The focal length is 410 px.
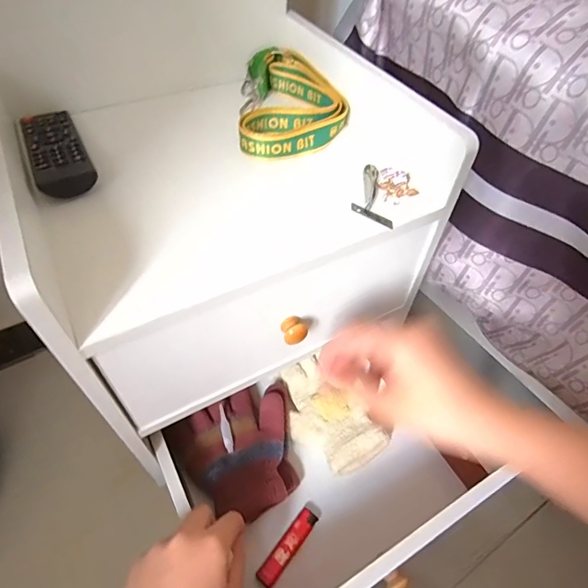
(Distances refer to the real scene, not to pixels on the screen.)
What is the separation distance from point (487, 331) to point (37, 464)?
0.698m

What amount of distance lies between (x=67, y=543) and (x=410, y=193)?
0.724 m

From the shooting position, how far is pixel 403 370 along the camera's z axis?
293mm

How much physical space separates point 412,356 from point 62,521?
0.659 meters

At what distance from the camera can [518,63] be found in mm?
349

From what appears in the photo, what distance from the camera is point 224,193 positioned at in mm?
392

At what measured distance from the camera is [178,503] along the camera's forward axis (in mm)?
382

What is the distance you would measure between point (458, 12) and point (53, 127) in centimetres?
38.7

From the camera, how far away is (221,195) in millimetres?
389

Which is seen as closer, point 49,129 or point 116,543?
point 49,129

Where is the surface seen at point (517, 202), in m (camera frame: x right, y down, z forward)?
(0.212, -0.087, 0.391)

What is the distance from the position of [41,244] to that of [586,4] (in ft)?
1.554

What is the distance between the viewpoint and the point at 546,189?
14.54 inches

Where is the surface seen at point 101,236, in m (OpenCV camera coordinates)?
(-0.156, -0.046, 0.332)

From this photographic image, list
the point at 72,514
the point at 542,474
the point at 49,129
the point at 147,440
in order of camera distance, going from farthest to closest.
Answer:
the point at 72,514 → the point at 147,440 → the point at 49,129 → the point at 542,474

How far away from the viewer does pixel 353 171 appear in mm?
371

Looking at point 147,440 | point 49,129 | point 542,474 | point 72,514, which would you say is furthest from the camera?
point 72,514

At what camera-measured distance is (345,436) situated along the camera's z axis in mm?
457

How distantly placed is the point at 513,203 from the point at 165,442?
1.361 feet

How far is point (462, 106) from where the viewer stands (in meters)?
0.405

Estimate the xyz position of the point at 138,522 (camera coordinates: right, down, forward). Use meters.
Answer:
(-0.278, 0.408, 0.735)

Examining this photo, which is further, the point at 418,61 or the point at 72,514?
the point at 72,514

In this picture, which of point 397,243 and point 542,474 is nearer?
point 542,474
